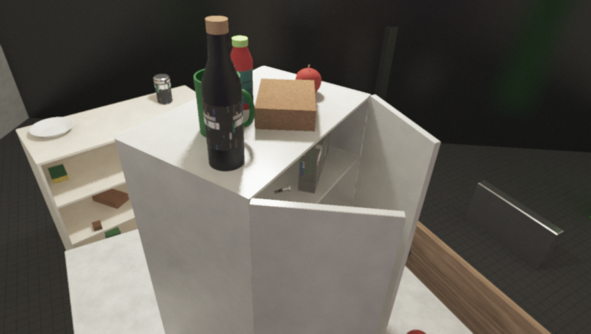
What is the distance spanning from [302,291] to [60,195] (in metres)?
1.25

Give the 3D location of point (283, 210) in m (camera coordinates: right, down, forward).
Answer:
(-0.018, 0.063, 0.570)

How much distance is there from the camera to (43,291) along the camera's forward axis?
2.08 meters

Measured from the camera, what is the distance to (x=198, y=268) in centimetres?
76.7

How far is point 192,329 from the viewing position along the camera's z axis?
0.93 meters

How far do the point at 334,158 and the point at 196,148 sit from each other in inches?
15.67

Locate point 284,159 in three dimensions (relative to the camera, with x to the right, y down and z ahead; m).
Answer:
(-0.020, -0.012, 0.668)

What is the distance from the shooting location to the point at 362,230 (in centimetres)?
57.9

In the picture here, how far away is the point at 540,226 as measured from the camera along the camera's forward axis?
2.24 m

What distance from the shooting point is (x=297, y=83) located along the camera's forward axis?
833 mm

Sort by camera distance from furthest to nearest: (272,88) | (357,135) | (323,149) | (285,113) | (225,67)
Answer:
(357,135) → (323,149) → (272,88) → (285,113) → (225,67)

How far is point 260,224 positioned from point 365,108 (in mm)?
458

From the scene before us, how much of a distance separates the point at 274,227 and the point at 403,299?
820 millimetres

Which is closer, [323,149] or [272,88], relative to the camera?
[272,88]

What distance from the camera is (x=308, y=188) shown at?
856 mm

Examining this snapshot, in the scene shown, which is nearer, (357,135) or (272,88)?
(272,88)

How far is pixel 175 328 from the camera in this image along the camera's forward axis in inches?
38.91

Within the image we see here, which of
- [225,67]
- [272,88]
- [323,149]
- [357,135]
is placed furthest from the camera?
[357,135]

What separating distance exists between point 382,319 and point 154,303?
679mm

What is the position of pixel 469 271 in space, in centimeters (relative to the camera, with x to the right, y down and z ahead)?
(52.1, 31.2, 117.4)

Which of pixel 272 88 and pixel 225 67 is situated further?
pixel 272 88

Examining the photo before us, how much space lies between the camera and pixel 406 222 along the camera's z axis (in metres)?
0.87

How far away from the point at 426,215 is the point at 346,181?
1.84m
